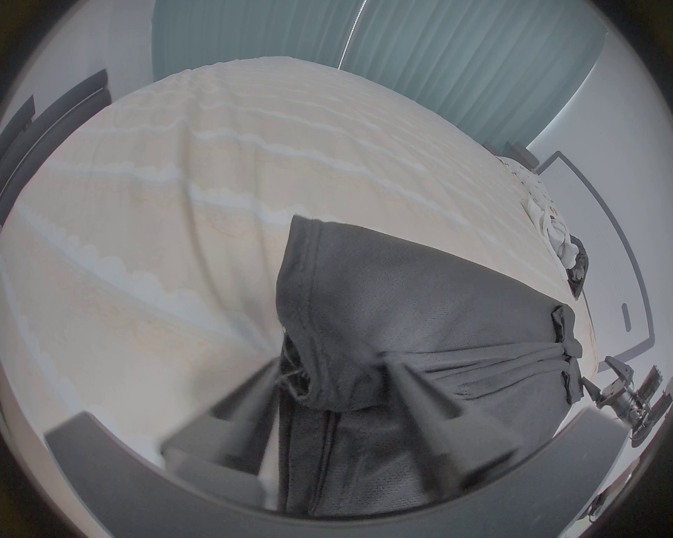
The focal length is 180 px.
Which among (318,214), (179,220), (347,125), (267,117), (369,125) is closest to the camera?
(179,220)

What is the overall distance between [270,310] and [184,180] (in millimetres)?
110

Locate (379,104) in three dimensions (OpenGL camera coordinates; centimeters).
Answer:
(11.3, 42.0, -35.3)

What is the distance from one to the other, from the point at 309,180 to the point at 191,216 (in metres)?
0.086

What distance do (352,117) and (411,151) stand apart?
4.16 inches

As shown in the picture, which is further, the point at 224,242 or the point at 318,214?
the point at 318,214

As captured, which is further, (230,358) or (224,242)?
(224,242)

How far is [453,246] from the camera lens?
0.500 feet

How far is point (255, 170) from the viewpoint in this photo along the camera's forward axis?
11.8 centimetres

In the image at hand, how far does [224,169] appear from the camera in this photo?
110 millimetres

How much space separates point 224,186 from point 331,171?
3.37 inches

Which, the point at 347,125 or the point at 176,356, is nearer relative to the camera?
the point at 176,356

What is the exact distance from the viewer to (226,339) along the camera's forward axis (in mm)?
68

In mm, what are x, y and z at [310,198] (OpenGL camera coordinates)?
(-17, 49, -121)

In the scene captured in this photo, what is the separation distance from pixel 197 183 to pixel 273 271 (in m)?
0.086

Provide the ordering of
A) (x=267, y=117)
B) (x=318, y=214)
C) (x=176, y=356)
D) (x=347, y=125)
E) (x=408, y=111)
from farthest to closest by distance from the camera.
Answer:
(x=408, y=111), (x=347, y=125), (x=267, y=117), (x=318, y=214), (x=176, y=356)

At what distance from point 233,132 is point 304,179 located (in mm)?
95

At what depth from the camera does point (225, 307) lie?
73 mm

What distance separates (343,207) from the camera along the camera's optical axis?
12.7 centimetres

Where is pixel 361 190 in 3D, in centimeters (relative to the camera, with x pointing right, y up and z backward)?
(2.2, 6.6, -14.3)

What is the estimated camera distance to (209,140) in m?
0.119

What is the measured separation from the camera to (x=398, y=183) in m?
0.169

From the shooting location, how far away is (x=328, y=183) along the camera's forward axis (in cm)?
13.4
